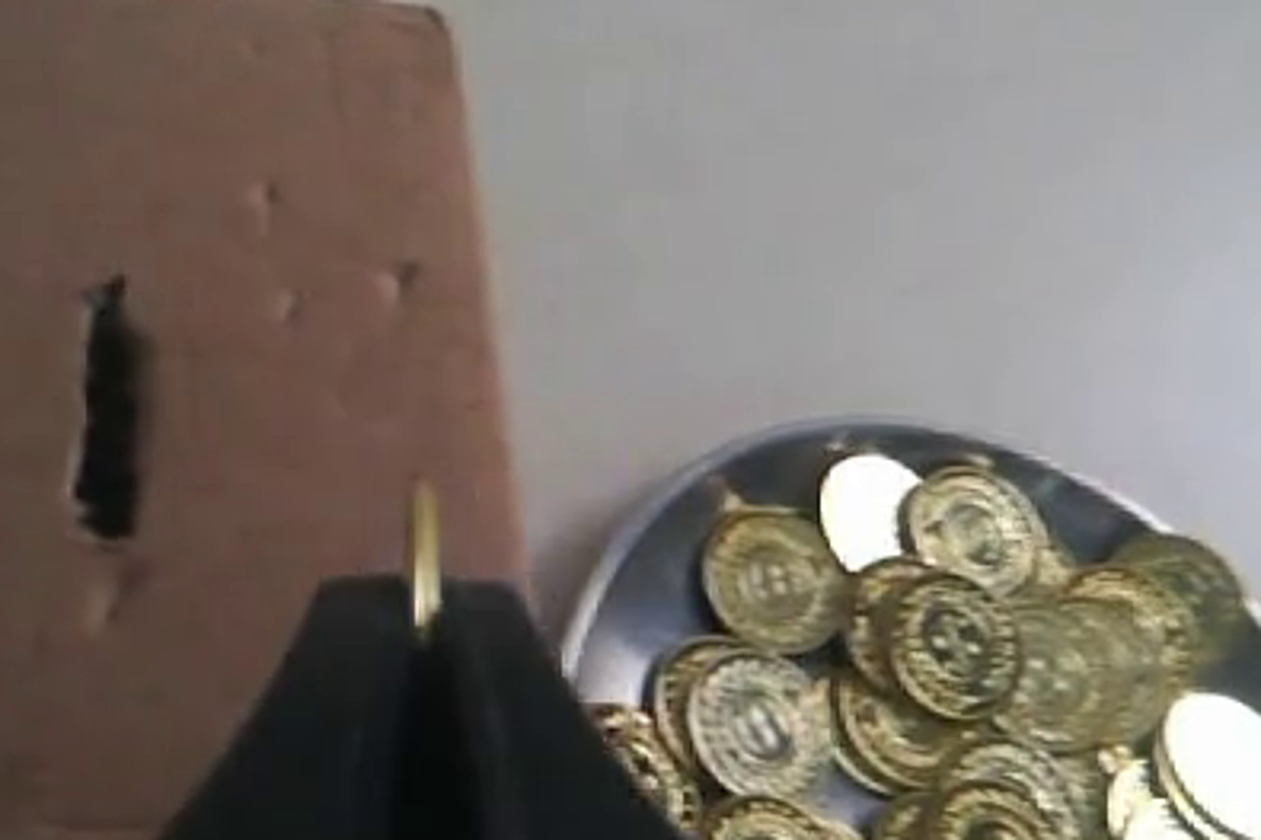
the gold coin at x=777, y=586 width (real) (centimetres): 3.5
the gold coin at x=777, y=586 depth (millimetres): 371
